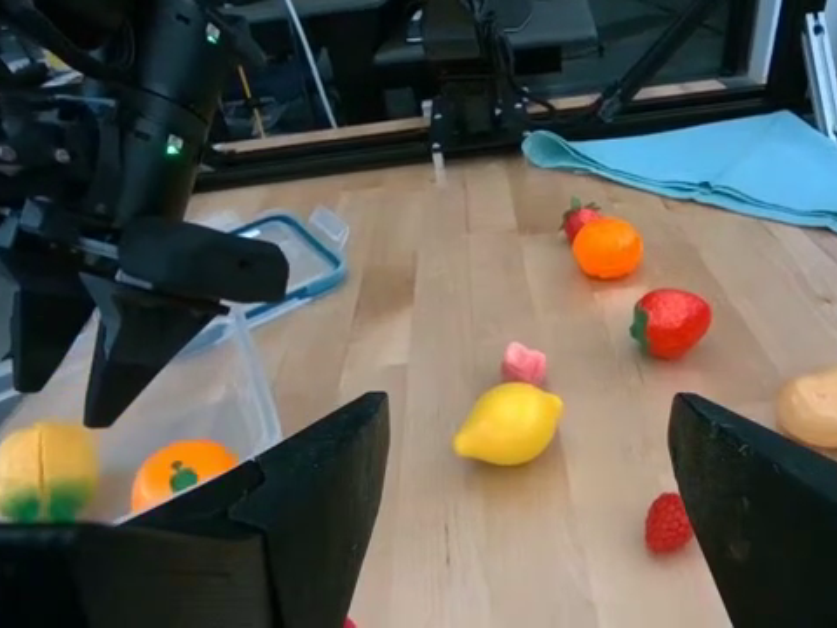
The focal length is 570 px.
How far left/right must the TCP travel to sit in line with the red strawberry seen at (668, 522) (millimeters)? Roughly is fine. 76 mm right
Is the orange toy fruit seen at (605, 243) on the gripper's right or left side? right
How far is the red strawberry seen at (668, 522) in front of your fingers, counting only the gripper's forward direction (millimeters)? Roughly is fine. 117 mm
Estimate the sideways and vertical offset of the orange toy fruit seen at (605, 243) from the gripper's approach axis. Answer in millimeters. 84 mm right, 37 mm down
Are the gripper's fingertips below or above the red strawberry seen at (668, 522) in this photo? above
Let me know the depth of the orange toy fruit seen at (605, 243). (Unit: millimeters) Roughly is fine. 431 mm
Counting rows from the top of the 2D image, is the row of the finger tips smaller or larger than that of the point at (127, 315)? larger
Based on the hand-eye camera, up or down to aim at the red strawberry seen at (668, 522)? down
